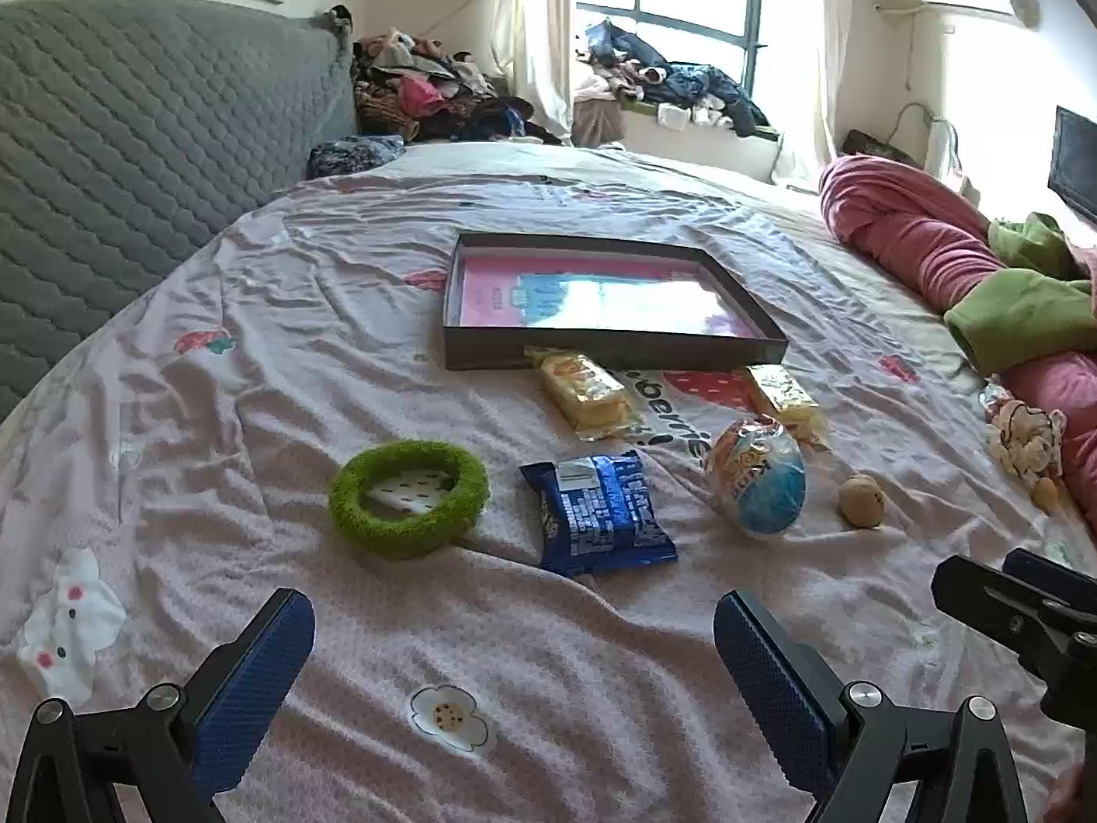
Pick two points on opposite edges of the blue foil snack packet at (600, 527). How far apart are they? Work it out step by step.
Actual span ≈ 6.2 cm
Edges: (590, 456), (607, 571)
Apparent span = √((607 - 590)² + (571 - 456)²) = 116 px
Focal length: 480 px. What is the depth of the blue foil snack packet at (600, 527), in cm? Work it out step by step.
Depth = focal length × actual span / apparent span = 480 × 6.2 / 116 = 25.7 cm
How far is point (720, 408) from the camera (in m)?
0.342
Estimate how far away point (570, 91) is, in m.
2.010
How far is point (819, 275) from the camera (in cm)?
60.7
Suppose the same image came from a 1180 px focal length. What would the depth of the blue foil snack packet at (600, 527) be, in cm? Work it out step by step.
Depth = focal length × actual span / apparent span = 1180 × 6.2 / 116 = 63.1 cm
